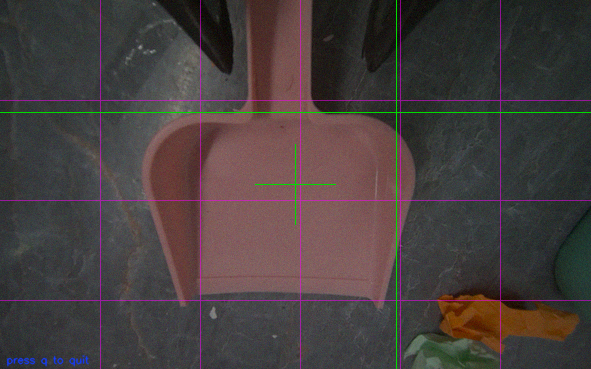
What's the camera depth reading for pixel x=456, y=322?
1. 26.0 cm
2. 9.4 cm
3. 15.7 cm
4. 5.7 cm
3

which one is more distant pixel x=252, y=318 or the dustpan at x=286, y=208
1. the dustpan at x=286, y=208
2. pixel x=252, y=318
2

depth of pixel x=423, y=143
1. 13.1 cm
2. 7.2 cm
1

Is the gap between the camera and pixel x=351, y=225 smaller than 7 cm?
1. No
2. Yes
1

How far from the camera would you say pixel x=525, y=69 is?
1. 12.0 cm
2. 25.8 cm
1

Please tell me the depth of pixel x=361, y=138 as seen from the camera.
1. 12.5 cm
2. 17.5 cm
1

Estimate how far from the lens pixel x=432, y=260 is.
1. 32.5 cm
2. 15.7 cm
2

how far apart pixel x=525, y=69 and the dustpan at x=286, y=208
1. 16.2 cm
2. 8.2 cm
1

